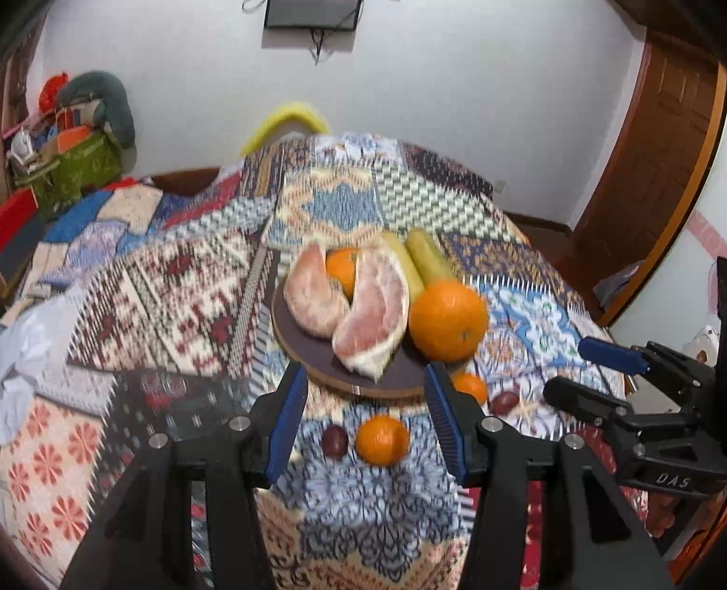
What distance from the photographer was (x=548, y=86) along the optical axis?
3.522 feet

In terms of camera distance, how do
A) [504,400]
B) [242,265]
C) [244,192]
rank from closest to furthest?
[504,400]
[242,265]
[244,192]

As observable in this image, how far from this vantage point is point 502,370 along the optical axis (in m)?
0.242

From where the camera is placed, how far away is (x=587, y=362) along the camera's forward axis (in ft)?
0.908

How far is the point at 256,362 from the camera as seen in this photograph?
0.693 ft

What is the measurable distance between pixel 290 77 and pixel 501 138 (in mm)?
1176

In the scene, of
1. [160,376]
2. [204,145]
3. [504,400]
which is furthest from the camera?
[204,145]

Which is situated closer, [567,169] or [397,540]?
[397,540]

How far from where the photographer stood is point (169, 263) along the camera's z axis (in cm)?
26.7

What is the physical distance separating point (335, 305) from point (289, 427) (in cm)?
15.4

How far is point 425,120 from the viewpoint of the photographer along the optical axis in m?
1.261

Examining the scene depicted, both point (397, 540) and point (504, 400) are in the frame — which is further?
point (504, 400)

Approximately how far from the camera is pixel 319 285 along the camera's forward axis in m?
0.246

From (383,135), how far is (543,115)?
1000 millimetres

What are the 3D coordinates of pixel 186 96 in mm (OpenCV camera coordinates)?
(-839, -940, 930)

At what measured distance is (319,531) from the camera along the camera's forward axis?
0.424 ft

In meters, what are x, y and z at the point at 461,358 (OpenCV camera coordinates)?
(0.079, 0.051, 0.220)

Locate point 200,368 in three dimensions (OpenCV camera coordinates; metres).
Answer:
(-0.128, 0.058, 0.195)

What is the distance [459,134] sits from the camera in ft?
4.355

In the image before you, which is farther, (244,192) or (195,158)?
(195,158)

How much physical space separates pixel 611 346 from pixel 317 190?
18.20 inches

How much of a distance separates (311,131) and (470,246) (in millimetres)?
1154

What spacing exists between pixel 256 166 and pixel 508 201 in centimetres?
171.4
